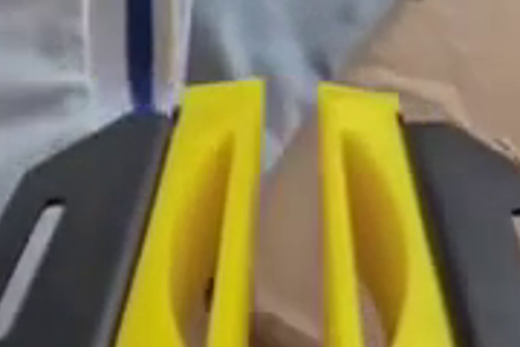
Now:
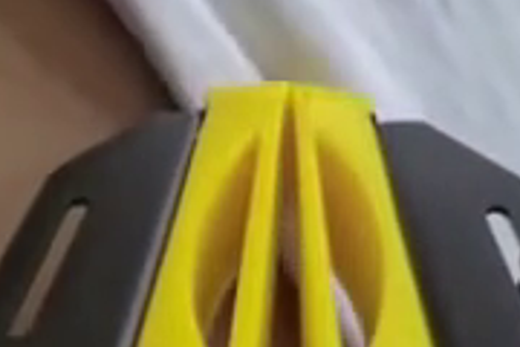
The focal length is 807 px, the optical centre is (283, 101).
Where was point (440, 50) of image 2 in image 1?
out of view
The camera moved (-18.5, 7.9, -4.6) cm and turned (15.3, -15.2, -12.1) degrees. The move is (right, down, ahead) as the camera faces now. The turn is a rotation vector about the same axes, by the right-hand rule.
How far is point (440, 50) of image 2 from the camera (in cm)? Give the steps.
Match in image 1: out of view, so can't triangulate
Estimated depth: about 28.1 cm
